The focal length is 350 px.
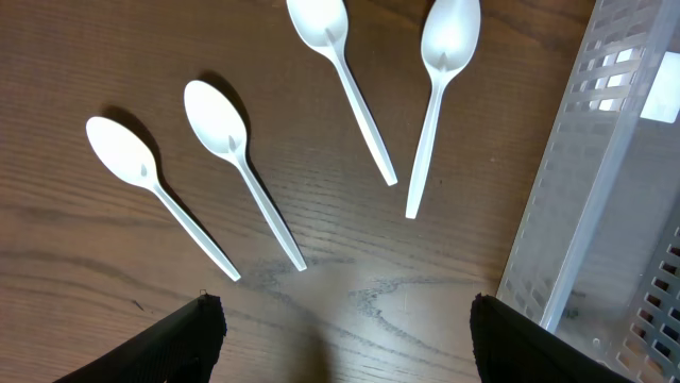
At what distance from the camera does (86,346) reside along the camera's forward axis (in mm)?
323

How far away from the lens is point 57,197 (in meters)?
0.292

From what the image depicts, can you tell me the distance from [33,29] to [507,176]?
0.380 metres

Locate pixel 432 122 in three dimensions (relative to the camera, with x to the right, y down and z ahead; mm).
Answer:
(67, -51, 255)

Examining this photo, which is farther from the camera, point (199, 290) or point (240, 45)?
point (199, 290)

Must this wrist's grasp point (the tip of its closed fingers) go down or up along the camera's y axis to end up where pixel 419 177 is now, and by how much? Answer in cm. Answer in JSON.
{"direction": "up", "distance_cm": 4.5}

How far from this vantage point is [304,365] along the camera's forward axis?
31.0 cm

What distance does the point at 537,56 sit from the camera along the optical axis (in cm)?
24.3

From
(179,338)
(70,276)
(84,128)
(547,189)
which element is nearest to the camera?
(179,338)

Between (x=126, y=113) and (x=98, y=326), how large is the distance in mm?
200

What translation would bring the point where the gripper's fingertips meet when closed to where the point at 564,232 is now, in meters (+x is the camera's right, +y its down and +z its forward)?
(0.132, -0.010, 0.108)

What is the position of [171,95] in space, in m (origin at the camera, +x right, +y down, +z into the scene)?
(-0.133, -0.075, 0.266)

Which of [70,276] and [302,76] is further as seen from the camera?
[70,276]

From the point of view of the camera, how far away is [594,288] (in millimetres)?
275

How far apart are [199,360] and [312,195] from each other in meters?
0.192

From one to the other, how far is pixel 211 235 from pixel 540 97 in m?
0.277

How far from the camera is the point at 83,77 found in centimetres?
26.8

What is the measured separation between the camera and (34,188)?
292mm

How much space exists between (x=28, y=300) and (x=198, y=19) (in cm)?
29.9

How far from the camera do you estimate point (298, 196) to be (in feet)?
0.908

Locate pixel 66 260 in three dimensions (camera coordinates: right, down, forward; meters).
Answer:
(-0.246, 0.060, 0.304)

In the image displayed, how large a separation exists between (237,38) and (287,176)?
4.25 inches

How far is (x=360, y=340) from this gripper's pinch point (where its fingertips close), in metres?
0.227

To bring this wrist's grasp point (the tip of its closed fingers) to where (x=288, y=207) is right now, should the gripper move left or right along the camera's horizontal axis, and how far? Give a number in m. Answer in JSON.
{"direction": "left", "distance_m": 0.043}

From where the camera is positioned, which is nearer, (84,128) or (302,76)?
(302,76)

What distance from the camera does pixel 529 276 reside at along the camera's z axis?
23.8 cm

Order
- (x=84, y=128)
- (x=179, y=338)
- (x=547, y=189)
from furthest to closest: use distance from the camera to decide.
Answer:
(x=84, y=128)
(x=547, y=189)
(x=179, y=338)
